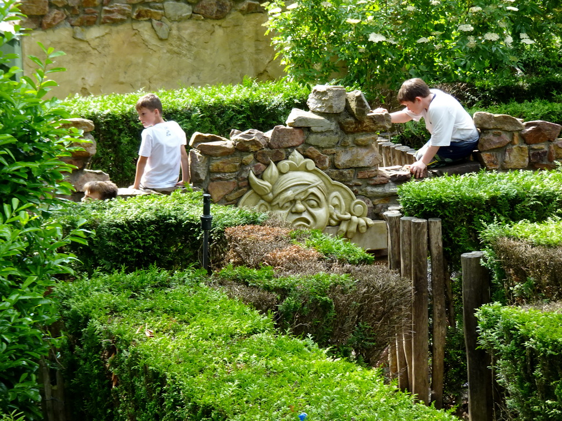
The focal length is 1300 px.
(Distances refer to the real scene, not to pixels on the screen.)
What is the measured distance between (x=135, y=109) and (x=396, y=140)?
3.35m

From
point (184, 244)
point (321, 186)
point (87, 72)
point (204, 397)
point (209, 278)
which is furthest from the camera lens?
point (87, 72)

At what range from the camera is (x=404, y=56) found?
737 inches

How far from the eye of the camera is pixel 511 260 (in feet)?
24.6

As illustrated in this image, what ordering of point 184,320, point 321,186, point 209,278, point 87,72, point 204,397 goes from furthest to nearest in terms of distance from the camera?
point 87,72 > point 321,186 > point 209,278 > point 184,320 > point 204,397

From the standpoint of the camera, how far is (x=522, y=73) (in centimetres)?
2009

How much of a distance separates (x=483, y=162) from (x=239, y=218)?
4.81m

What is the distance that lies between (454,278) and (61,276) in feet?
9.35

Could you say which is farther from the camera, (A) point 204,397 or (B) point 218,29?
(B) point 218,29

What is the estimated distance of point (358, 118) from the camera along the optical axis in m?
12.6

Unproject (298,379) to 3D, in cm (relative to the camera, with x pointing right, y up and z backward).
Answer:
(7, -65, -499)

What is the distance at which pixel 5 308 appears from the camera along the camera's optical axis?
538 centimetres

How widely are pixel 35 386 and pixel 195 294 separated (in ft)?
3.59

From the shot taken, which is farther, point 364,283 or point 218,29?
point 218,29

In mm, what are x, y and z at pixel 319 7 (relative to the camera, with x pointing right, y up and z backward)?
(545, 2906, -18547)

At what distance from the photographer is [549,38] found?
789 inches

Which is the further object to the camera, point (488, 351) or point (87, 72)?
point (87, 72)

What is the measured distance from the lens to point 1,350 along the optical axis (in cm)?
522

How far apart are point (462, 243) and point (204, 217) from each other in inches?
79.9

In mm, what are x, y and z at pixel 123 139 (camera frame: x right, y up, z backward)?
(-1911, 864, -15773)

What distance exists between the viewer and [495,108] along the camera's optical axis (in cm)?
1670

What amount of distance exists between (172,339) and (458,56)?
45.1 feet

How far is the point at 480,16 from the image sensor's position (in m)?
18.3
